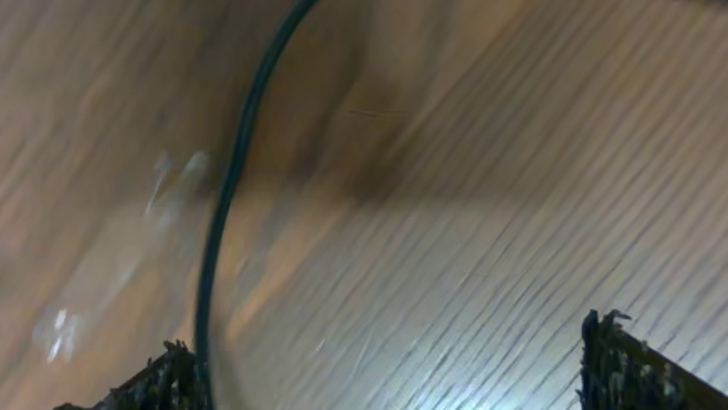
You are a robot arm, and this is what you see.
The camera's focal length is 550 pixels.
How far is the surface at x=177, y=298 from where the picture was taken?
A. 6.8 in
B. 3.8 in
A
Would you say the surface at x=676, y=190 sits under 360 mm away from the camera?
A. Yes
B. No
A
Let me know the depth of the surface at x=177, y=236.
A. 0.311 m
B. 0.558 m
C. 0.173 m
C
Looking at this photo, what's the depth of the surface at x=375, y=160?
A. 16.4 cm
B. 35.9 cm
A
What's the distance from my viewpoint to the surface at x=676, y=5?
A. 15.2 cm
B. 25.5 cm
A
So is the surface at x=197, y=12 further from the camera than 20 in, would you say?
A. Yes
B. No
B
